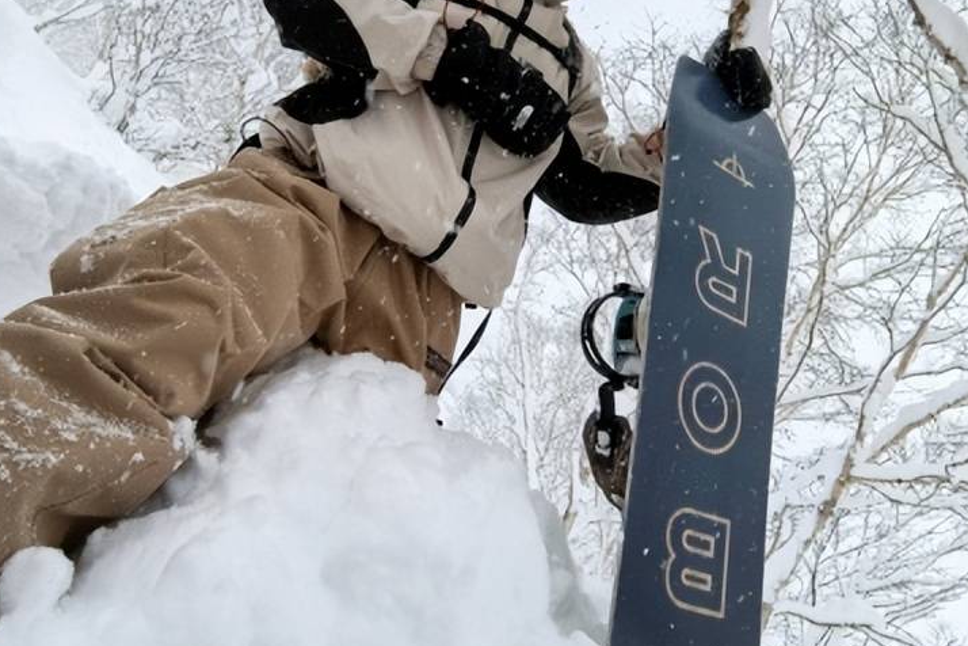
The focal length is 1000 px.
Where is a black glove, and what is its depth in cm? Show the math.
Location: (496, 92)
Opposite edges: (446, 52), (556, 137)
Apparent size = √((556 - 446)² + (137 - 52)²) = 139 px
Physical size ≈ 20.5 cm
Distance from the camera = focal length · physical size / apparent size = 1000 · 20.5 / 139 = 147.5 cm
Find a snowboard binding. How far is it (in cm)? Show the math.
Location: (614, 379)
Opposite edges: (610, 502), (620, 284)
Apparent size = √((620 - 610)² + (502 - 284)²) = 218 px
Physical size ≈ 36.9 cm
Distance from the camera = focal length · physical size / apparent size = 1000 · 36.9 / 218 = 169.3 cm
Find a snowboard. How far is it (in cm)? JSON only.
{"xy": [707, 481], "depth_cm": 134.5}
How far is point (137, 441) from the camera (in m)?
1.090
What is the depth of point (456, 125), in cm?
151.0
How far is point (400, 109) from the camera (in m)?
1.464
